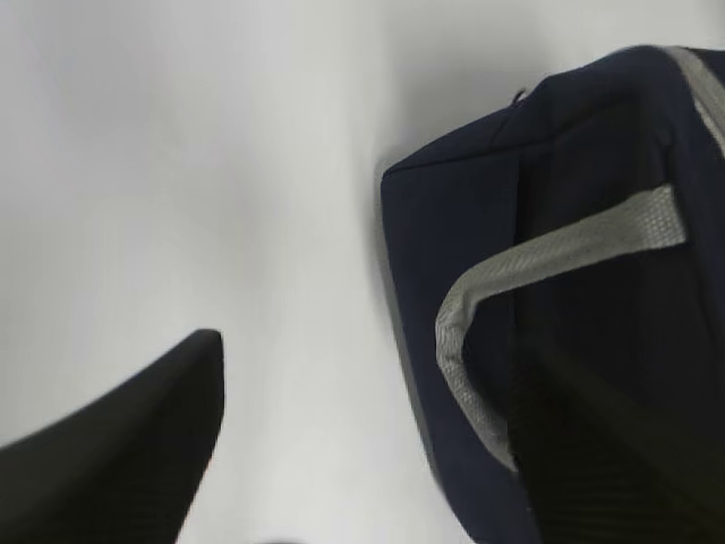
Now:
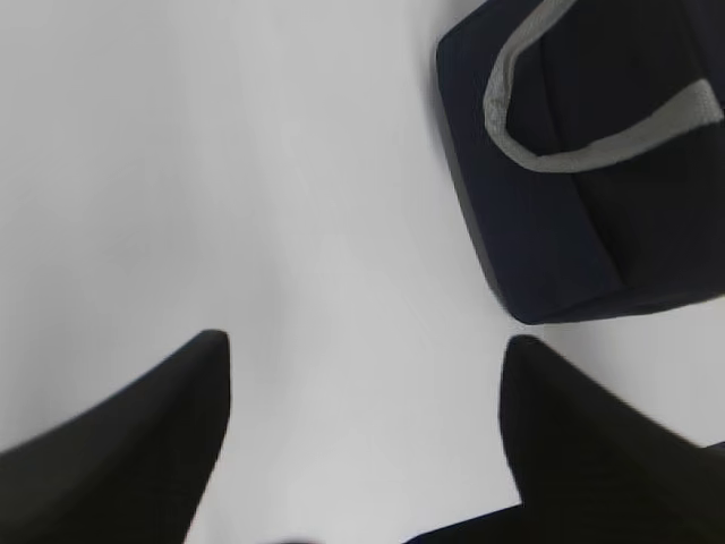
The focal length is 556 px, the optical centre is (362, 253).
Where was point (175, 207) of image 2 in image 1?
[40, 410]
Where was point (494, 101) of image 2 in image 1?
[451, 327]
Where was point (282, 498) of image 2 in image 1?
out of view
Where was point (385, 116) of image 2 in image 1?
[316, 265]
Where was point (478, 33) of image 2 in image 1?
[433, 194]
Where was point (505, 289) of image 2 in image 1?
[456, 491]
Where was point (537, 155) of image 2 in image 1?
[500, 401]
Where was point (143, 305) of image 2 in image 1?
out of view
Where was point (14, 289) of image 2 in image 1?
out of view
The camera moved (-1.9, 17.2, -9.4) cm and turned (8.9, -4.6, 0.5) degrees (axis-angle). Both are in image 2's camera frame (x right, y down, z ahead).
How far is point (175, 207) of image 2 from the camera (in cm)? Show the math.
Match in image 1: (40, 410)
Lens distortion: small
Without the rotation = (40, 410) rotated by (-8.9, 4.6, -0.5) degrees = (83, 502)
Disparity in y = 502 - 207 = 295 px
Pixels from centre = 502 - 253 = 249 px
Depth = (focal length × move down - pixels from centre × move ahead) / disparity = (556 × 17.2 - 249 × (-9.4)) / 295 = (9563.2 - (-2340.6)) / 295 = 11903.8 / 295 = 40.4 cm
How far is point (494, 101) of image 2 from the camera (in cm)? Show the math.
Match in image 1: (451, 327)
Lens distortion: small
Without the rotation = (451, 327) rotated by (-8.9, 4.6, -0.5) degrees = (502, 419)
Disparity in y = 419 - 101 = 318 px
Pixels from centre = 419 - 253 = 166 px
Depth = (focal length × move down - pixels from centre × move ahead) / disparity = (556 × 17.2 - 166 × (-9.4)) / 318 = (9563.2 - (-1560.4)) / 318 = 11123.6 / 318 = 35.0 cm
